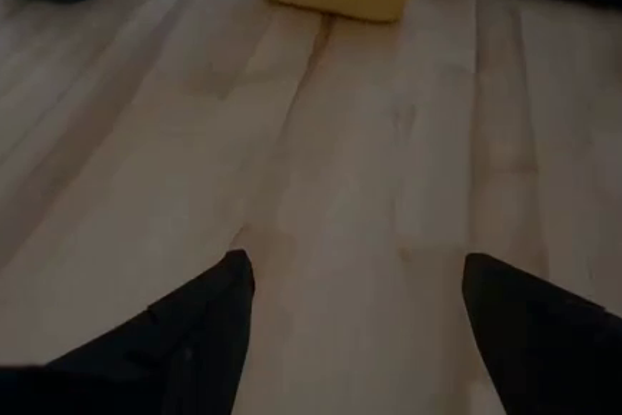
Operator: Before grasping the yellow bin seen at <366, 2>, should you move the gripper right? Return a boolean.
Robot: True
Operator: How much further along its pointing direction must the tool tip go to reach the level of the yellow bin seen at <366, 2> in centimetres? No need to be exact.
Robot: 34
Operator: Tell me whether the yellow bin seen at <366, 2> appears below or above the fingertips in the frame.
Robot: Above
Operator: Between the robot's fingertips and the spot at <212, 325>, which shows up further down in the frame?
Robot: The spot at <212, 325>
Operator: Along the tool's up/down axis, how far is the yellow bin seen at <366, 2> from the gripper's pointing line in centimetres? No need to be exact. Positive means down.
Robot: -8
